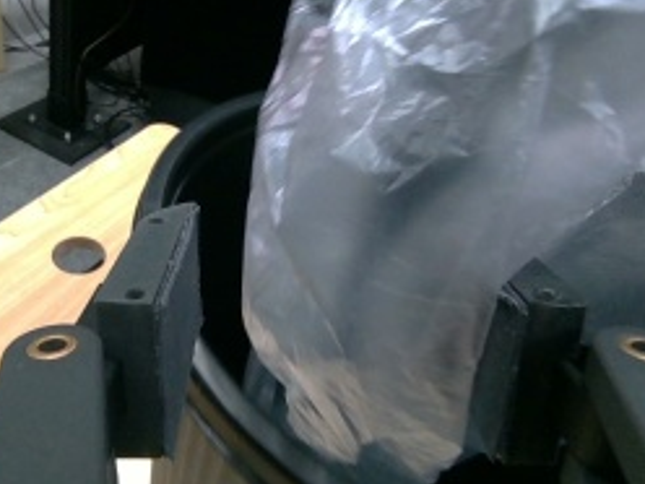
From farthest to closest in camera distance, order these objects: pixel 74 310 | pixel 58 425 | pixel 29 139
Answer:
pixel 29 139 → pixel 74 310 → pixel 58 425

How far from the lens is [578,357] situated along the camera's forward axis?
75 millimetres

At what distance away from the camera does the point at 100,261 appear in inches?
20.33

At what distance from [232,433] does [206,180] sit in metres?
0.14

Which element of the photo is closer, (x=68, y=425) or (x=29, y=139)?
(x=68, y=425)

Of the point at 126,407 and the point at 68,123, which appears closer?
the point at 126,407

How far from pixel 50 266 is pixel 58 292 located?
3.2 centimetres

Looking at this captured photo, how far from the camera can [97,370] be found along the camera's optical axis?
6.3 cm

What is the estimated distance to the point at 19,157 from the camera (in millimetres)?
1524

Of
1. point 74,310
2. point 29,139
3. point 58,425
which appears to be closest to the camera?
point 58,425

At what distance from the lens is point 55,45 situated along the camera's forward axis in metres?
1.50

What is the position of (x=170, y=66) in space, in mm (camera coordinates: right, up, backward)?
(-439, 506, -1569)

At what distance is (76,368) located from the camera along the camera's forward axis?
63mm

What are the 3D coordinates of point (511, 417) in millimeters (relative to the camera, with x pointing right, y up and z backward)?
(25, -23, -79)

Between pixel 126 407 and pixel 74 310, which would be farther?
pixel 74 310

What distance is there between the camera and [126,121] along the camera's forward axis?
1758mm

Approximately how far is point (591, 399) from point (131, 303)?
0.06m

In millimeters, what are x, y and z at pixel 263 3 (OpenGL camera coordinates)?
(-145, 587, -1359)

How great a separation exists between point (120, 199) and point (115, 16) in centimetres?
121.5

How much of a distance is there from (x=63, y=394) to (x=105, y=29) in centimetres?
174.1

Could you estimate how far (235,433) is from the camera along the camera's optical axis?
138mm

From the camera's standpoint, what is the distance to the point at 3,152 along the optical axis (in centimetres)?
152.4
